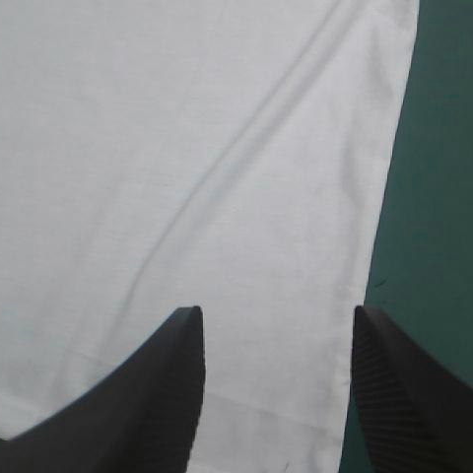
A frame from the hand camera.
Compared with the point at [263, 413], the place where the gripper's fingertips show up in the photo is higher.
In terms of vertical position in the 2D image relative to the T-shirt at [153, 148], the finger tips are further down.
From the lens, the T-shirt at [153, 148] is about 31.5 cm away.
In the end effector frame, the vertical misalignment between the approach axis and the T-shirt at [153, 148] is 0.1 cm up.
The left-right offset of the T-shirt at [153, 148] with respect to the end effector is 7.7 cm to the left.
